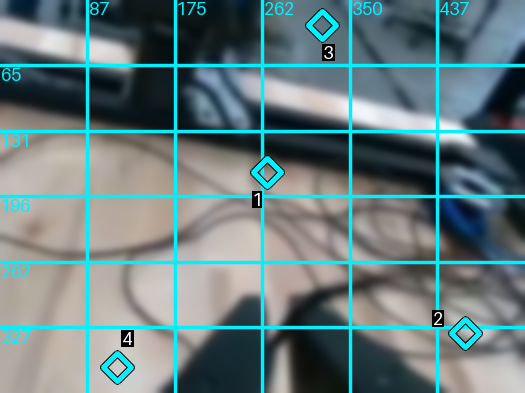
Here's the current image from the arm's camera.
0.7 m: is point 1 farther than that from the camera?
no
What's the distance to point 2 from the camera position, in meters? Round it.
0.39
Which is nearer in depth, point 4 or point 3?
point 4
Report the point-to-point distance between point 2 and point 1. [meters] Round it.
0.21
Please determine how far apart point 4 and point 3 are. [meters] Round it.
3.89
